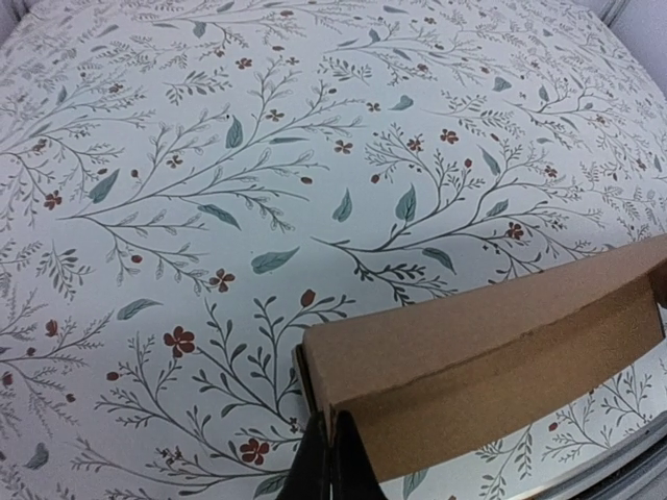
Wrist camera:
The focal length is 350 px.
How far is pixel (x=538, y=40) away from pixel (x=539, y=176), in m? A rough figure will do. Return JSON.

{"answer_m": 0.28}

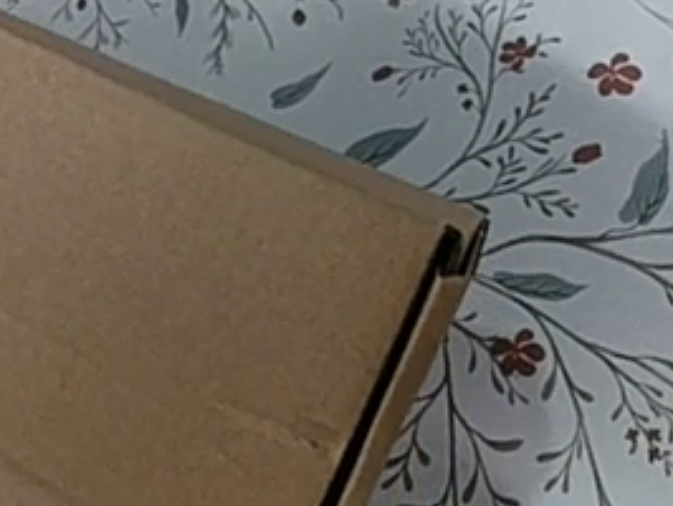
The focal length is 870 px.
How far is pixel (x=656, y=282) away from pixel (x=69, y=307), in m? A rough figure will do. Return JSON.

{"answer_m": 0.16}

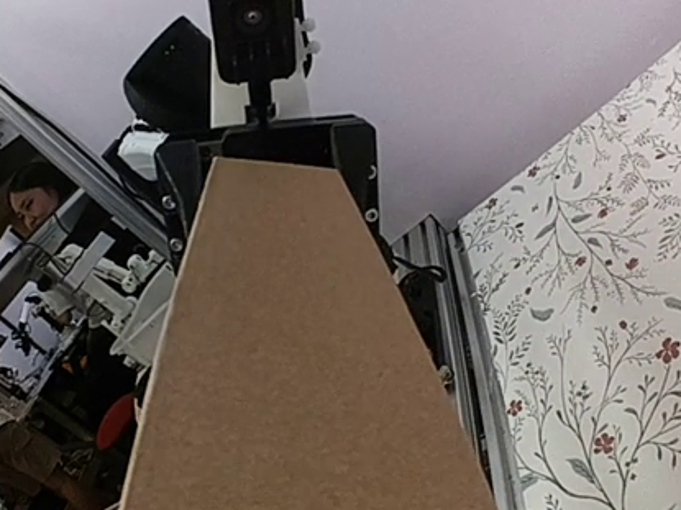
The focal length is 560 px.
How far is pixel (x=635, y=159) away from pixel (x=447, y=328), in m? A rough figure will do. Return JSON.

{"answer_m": 0.25}

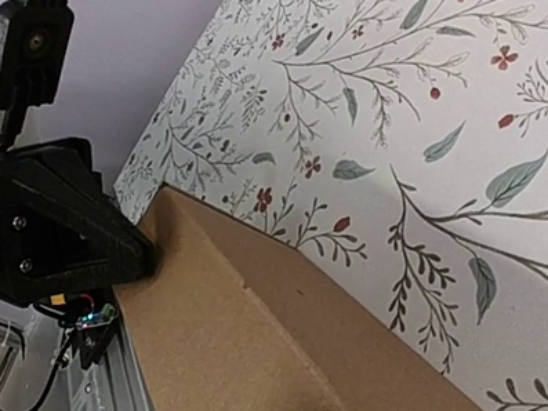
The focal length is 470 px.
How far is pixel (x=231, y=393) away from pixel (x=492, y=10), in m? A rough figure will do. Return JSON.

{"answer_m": 0.22}

